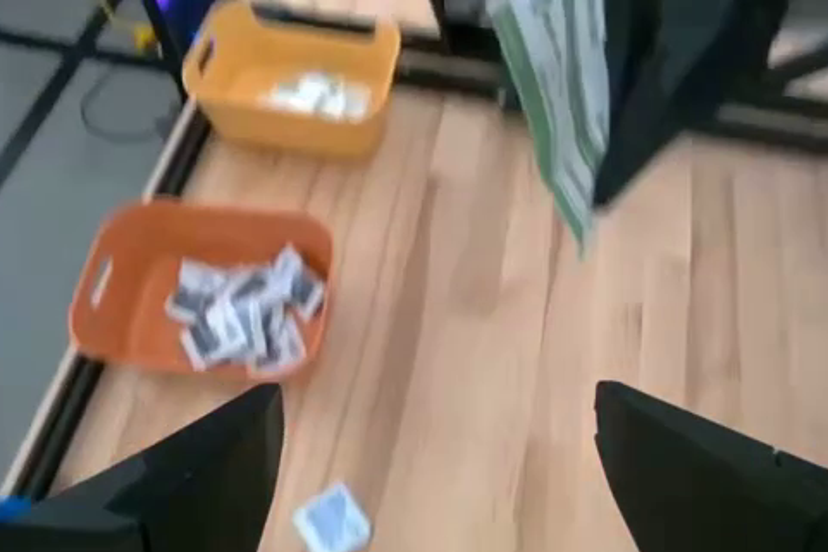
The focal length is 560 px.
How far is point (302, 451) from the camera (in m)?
0.476
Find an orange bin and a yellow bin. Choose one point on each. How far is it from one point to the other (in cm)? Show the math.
Orange bin: at (160, 231), depth ≈ 51.0 cm
Yellow bin: at (264, 52), depth ≈ 63.4 cm
Gap across the image ≈ 23.3 cm
Depth gap = 63.4 - 51.0 = 12.4 cm
Distance = √(gap across the image² + depth gap²) = √(23.3² + 12.4²) = 26.4 cm
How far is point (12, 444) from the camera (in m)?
1.287
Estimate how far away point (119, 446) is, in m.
0.476
